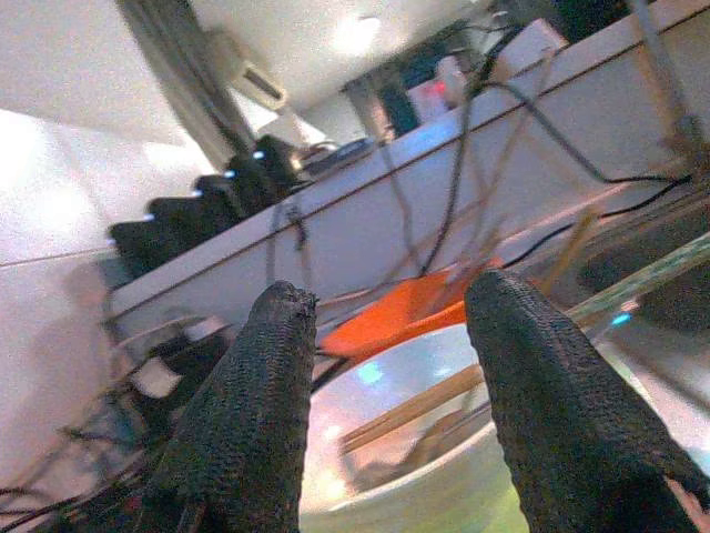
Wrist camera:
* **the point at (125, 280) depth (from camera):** 0.817 m
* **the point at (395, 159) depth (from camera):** 0.611 m
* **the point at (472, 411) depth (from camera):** 0.227 m
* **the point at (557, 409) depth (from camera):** 0.064 m
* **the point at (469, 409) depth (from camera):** 0.229 m
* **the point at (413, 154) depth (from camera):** 0.607 m
